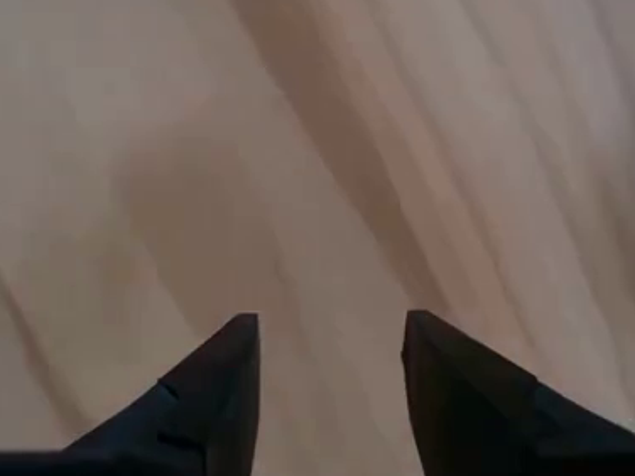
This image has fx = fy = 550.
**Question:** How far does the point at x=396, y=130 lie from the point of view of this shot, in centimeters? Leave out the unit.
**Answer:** 21.2

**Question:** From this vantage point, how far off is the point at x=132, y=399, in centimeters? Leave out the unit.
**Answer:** 18.5

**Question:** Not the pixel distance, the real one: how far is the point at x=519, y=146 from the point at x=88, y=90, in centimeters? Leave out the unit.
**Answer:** 16.6

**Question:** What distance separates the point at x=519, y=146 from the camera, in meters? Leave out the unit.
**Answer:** 0.230

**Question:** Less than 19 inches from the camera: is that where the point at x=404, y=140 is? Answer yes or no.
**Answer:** Yes

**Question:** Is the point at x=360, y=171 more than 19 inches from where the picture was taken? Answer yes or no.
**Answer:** No

